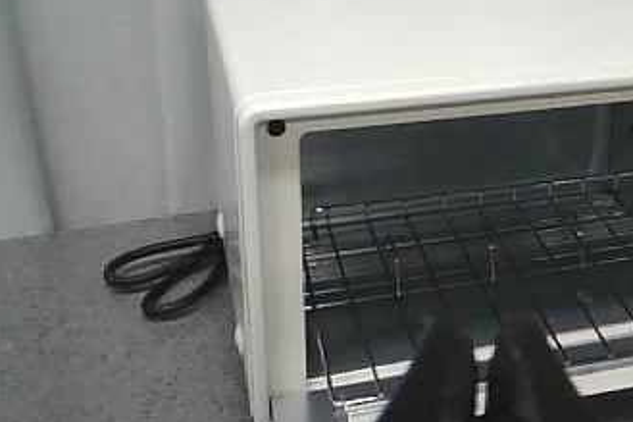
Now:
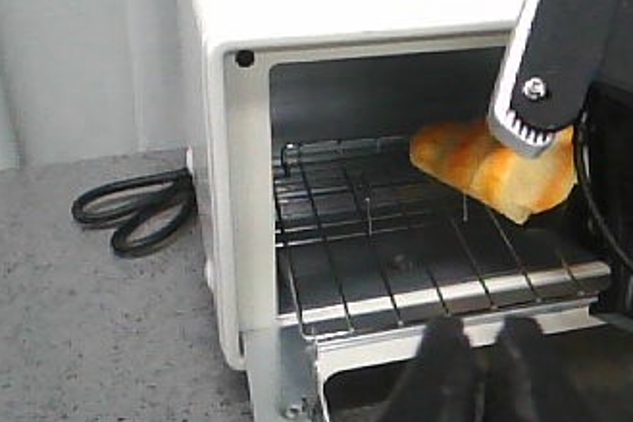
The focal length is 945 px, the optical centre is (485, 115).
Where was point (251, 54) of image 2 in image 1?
[282, 124]
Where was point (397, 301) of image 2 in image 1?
hidden
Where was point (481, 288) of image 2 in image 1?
hidden
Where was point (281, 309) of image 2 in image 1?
[310, 373]
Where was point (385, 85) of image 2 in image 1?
[412, 146]
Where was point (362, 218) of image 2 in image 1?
[390, 280]
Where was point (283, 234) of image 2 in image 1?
[312, 296]
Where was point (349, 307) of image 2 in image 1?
[377, 370]
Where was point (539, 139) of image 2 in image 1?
moved
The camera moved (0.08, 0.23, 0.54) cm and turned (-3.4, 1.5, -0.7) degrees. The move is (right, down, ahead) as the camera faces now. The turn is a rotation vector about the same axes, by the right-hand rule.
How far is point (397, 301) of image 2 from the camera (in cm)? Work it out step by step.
In image 1: hidden, so can't triangulate
Depth ≈ 49.7 cm
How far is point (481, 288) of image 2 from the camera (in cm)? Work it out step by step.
In image 1: hidden, so can't triangulate
Depth ≈ 51.2 cm
